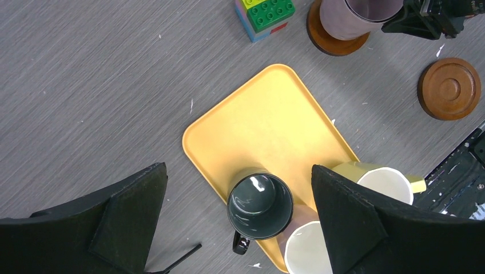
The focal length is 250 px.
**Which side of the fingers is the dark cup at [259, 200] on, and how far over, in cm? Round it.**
Right by 3 cm.

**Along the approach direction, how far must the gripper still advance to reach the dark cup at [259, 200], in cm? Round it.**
Roughly 10 cm.

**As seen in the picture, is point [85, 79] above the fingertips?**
Yes.

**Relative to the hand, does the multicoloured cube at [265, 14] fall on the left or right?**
Right.

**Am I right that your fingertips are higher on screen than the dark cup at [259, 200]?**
Yes.

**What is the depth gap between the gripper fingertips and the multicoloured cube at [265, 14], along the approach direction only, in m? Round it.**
Roughly 0.28 m.

